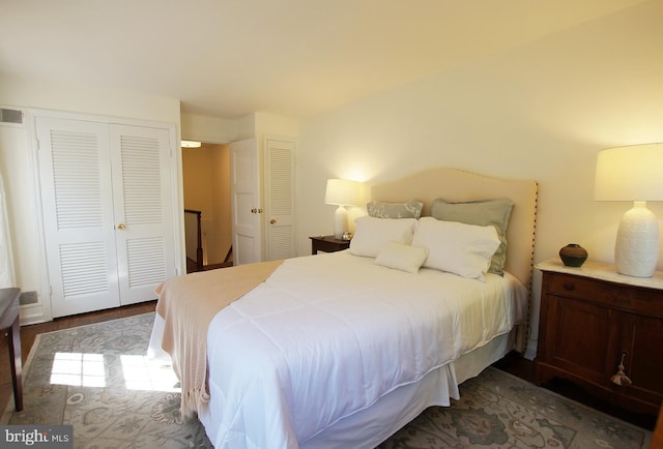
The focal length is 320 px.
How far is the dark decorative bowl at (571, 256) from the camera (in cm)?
196.7
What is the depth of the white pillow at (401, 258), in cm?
240.4
